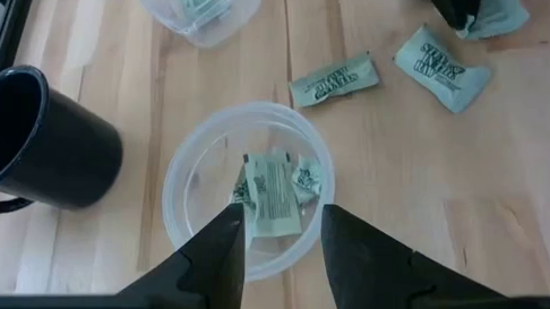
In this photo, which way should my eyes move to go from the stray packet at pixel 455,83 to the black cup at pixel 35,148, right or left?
Left.
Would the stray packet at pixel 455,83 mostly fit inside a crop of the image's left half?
No.
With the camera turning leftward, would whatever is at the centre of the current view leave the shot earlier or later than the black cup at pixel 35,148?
Earlier.
